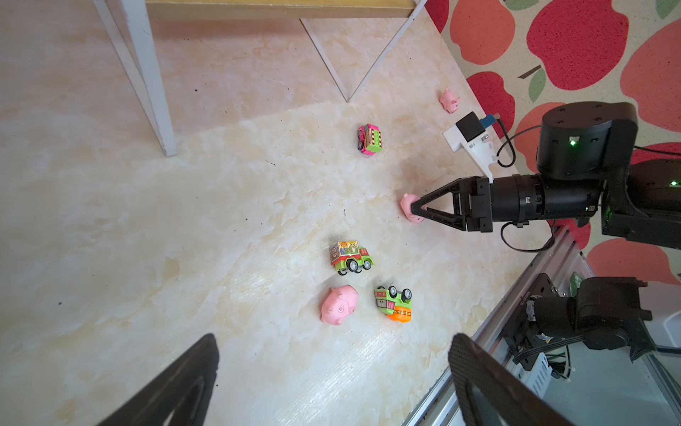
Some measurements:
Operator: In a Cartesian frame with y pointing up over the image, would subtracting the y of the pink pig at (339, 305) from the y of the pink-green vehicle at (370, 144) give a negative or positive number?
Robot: positive
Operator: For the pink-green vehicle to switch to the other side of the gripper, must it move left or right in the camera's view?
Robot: left
